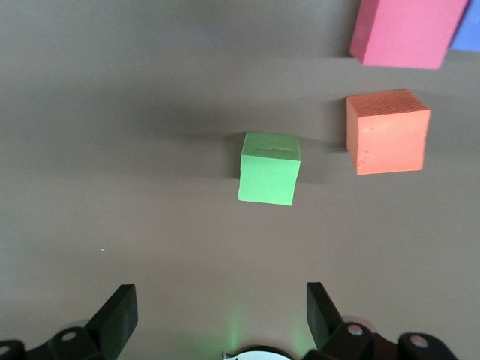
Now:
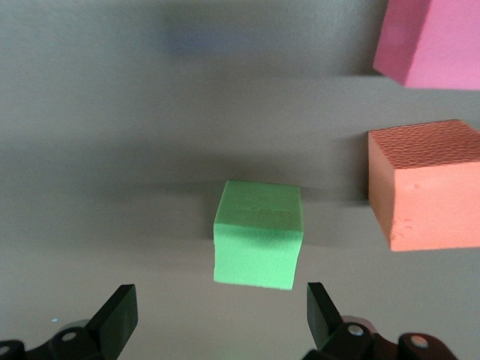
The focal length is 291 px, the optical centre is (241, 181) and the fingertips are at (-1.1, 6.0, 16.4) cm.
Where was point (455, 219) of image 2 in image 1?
[397, 151]
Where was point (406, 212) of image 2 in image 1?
[366, 146]
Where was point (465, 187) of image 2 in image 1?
[401, 129]
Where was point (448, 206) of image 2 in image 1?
[391, 142]
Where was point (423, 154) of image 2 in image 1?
[378, 109]
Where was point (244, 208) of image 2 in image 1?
[260, 147]
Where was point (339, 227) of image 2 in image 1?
[326, 168]
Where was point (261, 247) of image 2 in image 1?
[272, 172]
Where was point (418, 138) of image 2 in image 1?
[377, 100]
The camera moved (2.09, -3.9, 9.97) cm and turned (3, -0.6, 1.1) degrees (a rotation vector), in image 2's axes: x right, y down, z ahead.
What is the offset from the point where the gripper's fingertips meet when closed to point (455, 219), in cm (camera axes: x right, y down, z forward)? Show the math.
Same point in image 1: (397, 151)
Lens distortion: small
With the camera's turn undone = (397, 151) rotated by (-3, 0.6, -1.1) degrees = (400, 163)
Shift in y = 163 - 219 = -56 px
Pixels from centre = 163 - 181 = -18 px
Depth = (focal length * move down - pixels from centre * move ahead) / shift = (291 * (-3.9) - (-18) * 9.97) / (-56) = (-1134.9 - (-179.46)) / (-56) = -955.44 / (-56) = 17.1 cm
Right of the camera ~ 12.8 cm
Down from the camera ~ 2.3 cm
From the fingertips = (right, down, depth) - fingertips = (12.8, 2.3, 17.1) - (-1.1, 6.0, 16.4) = (13.9, -3.7, 0.7) cm
Is that point where the fingertips would close? no
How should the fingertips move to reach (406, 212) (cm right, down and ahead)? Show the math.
Same point in image 1: (366, 146)
Lens distortion: small
With the camera's turn undone = (366, 146) rotated by (-3, 0.6, -1.1) degrees = (368, 159)
Shift in y = 159 - 212 = -53 px
Pixels from centre = 159 - 181 = -22 px
Depth = (focal length * move down - pixels from centre * move ahead) / shift = (291 * (-3.9) - (-22) * 9.97) / (-53) = (-1134.9 - (-219.34)) / (-53) = -915.56 / (-53) = 17.3 cm
Right of the camera = (x - centre x) * depth / focal length = (406 - 241) * 17.3 / 291 = 9.8 cm
Down from the camera = (y - centre y) * depth / focal length = (212 - 181) * 17.3 / 291 = 1.8 cm
From the fingertips = (right, down, depth) - fingertips = (9.8, 1.8, 17.3) - (-1.1, 6.0, 16.4) = (10.9, -4.2, 0.9) cm
Is that point where the fingertips would close? no
